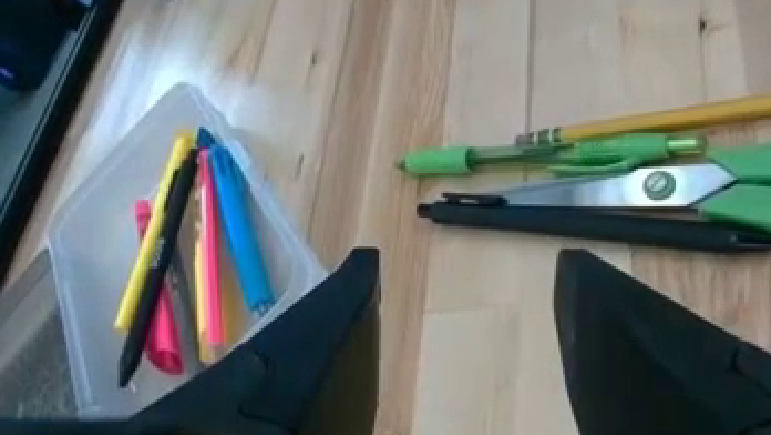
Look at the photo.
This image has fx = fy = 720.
1. Compared with the green pen at (597, 156), does the yellow highlighter at (184, 136) need the focus ring turned more toward minimum focus?
No.
2. If the two objects were slid sideways until they lined up along the camera's line of sight, which would block the other from view, the green pen at (597, 156) or the yellow highlighter at (184, 136)?
The green pen.
3. Trimming the picture from its left side, which would disappear sooner: the green pen at (597, 156) or the pink highlighter at (165, 347)?
The pink highlighter.
4. Exchanging the green pen at (597, 156) with the blue pen at (238, 243), does the blue pen at (238, 243) travel toward the image's left or right side?
Right.
5. Nudging the yellow highlighter at (184, 136) sideways with fingers on its left side in the camera's view: toward the gripper or away from the gripper?
Toward the gripper.
6. To drag the yellow highlighter at (184, 136) toward the middle of the image, which side of it do you hold, left or right?
Right.
